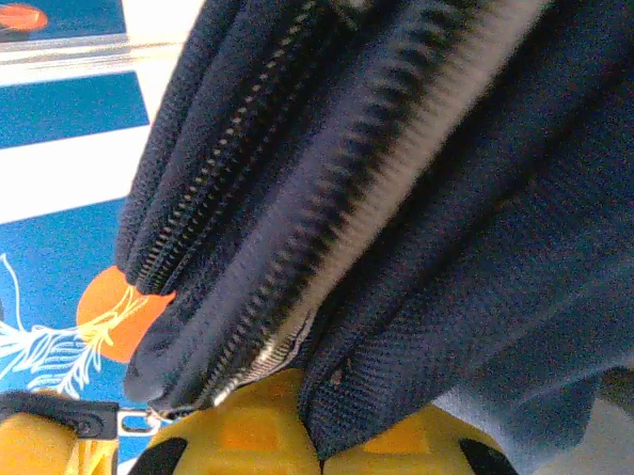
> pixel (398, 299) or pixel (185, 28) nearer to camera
Pixel (398, 299).
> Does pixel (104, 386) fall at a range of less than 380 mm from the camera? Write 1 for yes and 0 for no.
0
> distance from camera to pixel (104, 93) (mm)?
691 mm.
